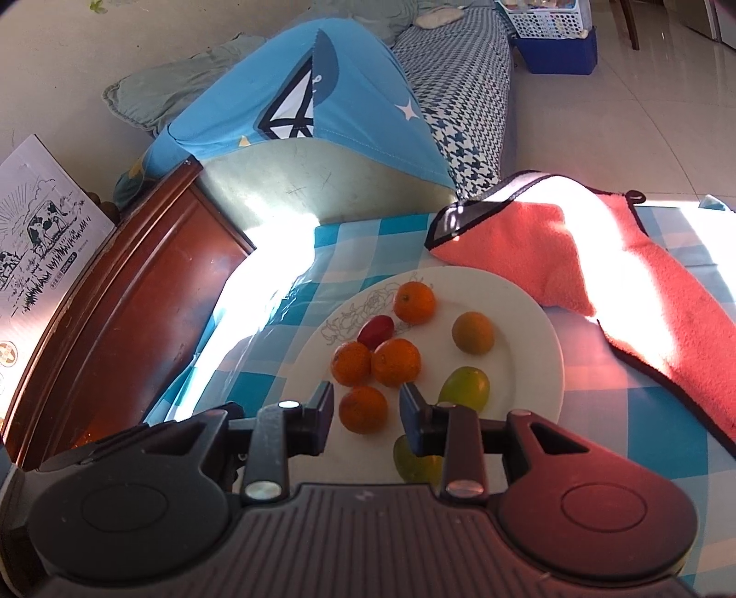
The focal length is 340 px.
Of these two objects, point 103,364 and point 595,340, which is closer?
point 595,340

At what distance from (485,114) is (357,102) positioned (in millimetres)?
409

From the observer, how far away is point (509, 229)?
0.253 meters

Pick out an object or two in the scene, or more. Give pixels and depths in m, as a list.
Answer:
- brownish round fruit [473, 332]: 0.206 m
- red towel [621, 276]: 0.163 m
- red tomato [376, 331]: 0.255 m
- small orange [364, 410]: 0.209 m

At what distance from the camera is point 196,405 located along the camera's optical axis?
0.343 m

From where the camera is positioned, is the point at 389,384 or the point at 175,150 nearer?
the point at 389,384

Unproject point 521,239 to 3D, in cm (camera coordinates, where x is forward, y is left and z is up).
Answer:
(24.4, -12.4, 5.5)

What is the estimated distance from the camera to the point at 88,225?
328 millimetres

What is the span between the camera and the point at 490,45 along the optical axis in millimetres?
763

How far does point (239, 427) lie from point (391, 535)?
0.057 m

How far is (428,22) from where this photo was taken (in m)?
1.024

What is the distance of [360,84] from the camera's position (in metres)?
0.261

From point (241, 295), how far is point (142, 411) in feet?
0.670

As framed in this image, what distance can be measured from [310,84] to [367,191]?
0.440 feet

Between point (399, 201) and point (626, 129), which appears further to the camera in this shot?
point (626, 129)

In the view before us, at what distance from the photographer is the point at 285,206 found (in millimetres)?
424

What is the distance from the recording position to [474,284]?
243 millimetres

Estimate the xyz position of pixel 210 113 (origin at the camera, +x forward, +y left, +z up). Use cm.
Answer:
(32.6, 17.8, 23.0)
